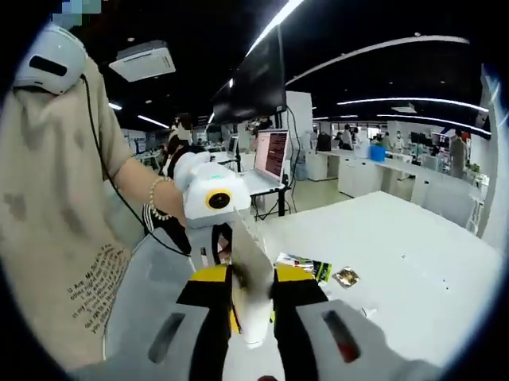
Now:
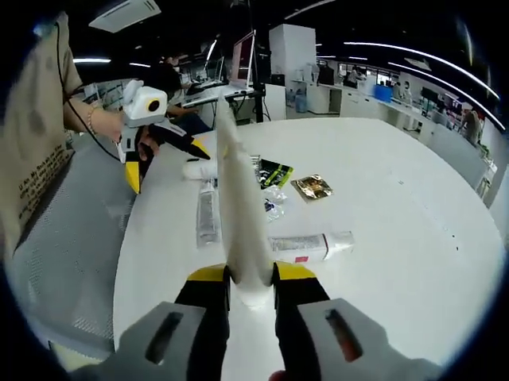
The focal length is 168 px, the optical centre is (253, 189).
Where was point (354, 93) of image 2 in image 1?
[351, 158]
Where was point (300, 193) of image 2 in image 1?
[339, 283]
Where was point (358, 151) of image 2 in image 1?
[371, 236]
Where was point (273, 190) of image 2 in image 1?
[323, 285]
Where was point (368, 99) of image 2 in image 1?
[365, 162]
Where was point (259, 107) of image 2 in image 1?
[282, 196]
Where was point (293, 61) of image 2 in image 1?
[292, 129]
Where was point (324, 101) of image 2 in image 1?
[322, 168]
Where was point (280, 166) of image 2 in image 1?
[322, 263]
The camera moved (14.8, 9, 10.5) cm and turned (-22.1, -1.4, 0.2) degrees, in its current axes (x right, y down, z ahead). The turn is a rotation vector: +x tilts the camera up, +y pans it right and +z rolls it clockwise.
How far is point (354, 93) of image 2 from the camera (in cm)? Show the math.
Same point in image 1: (351, 158)
Lens distortion: too large to triangulate
Depth by eye ~ 197.6 cm
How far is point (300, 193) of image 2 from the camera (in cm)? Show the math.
Same point in image 1: (339, 283)
Lens distortion: too large to triangulate
Depth by eye ~ 28.6 cm
